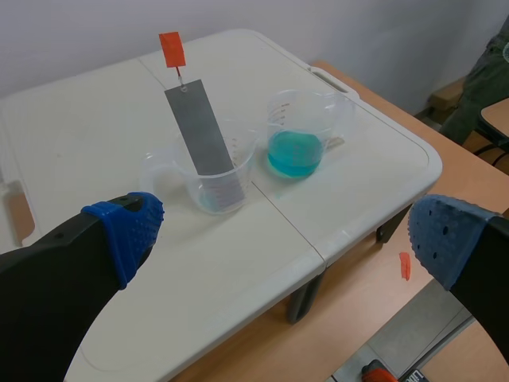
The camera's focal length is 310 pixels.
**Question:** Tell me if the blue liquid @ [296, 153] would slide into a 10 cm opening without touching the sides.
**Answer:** Yep

